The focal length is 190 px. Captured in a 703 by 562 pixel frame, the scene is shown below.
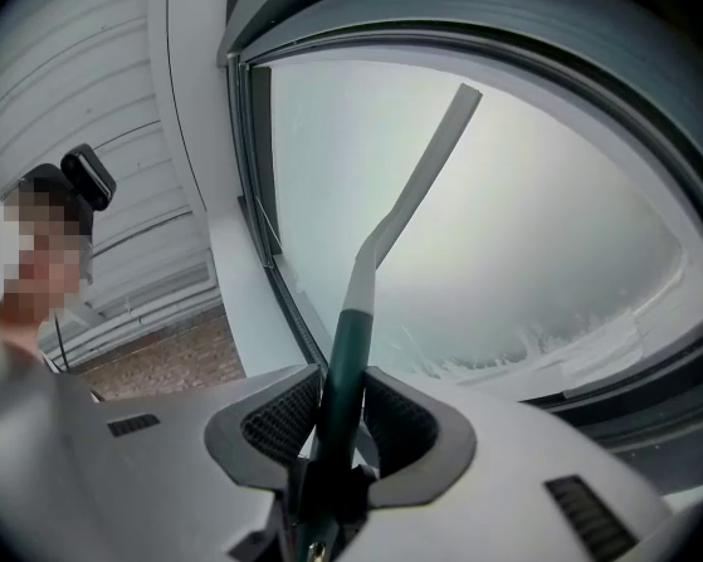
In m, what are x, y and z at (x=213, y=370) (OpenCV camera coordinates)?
(-1.321, 0.872, 1.480)

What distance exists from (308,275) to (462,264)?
0.559 m

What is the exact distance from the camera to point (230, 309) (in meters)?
0.775

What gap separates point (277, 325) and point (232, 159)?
1.118 m

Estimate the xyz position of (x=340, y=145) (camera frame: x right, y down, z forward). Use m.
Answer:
(-0.018, -0.232, 0.281)

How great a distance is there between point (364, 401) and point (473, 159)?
0.699ft

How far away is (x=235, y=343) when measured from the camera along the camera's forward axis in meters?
0.700

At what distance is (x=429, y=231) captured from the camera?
217mm

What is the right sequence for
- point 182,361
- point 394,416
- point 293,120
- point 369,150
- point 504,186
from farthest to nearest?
point 182,361
point 293,120
point 369,150
point 504,186
point 394,416

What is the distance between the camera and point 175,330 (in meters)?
1.554

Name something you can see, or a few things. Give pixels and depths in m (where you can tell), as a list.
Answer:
- blade (430, 169)
- handle (351, 352): 0.099 m

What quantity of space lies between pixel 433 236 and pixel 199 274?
231.3 cm

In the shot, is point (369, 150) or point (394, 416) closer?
point (394, 416)

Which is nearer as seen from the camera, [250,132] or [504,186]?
[504,186]

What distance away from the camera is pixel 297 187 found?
48.4 centimetres

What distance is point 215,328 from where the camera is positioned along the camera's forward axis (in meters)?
1.696

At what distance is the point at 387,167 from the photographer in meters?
0.227

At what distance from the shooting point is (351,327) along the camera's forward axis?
10.3 cm
